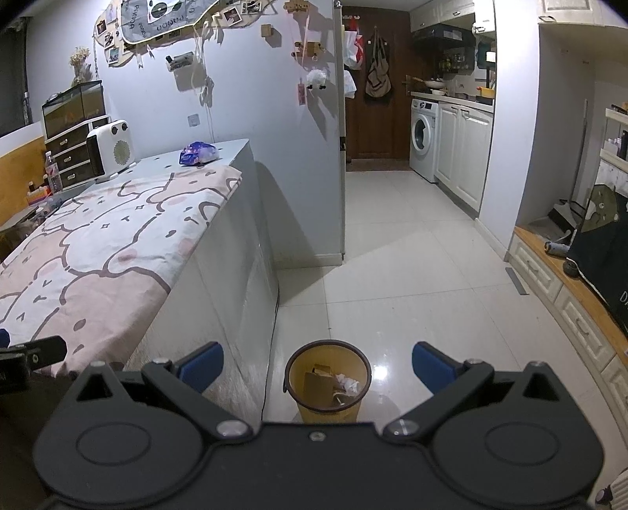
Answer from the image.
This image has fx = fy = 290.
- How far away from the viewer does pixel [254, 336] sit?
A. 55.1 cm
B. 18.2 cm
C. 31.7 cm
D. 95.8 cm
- D
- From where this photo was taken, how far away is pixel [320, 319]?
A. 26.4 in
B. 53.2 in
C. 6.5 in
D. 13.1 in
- B
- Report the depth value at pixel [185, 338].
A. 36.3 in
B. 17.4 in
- B
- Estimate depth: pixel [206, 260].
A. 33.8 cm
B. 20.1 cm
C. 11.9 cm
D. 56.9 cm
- D
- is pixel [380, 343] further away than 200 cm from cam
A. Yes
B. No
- B
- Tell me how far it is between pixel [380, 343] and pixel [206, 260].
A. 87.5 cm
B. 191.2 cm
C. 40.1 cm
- A
